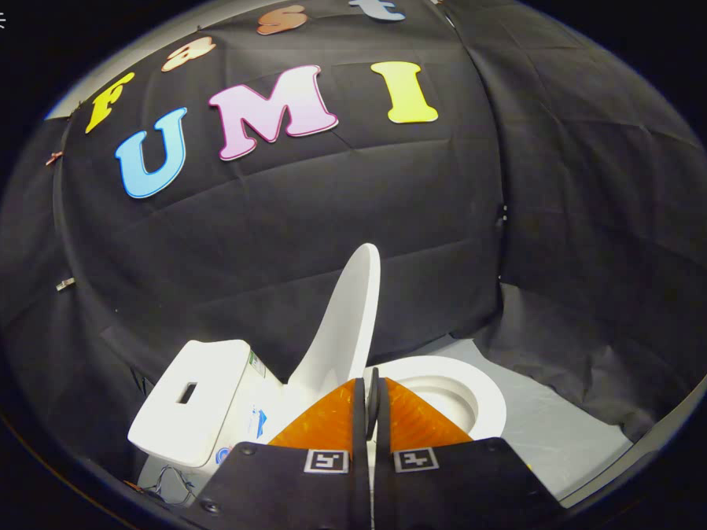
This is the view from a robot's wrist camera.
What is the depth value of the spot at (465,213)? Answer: Looks like 0.859 m.
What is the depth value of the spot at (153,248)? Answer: Looks like 0.724 m.
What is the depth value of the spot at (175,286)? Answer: Looks like 0.794 m.
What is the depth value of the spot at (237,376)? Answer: Looks like 0.403 m.
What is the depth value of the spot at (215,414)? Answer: Looks like 0.283 m.
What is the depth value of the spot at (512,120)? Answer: Looks like 0.606 m.
